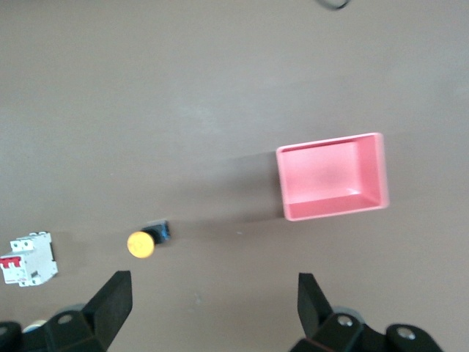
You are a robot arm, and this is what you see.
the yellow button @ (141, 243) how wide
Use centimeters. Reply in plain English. The yellow button @ (141, 243) has a width of 4.0 cm.
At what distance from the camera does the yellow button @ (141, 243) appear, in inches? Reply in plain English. Relative to the camera, the yellow button @ (141, 243) sits at a depth of 16.1 in.
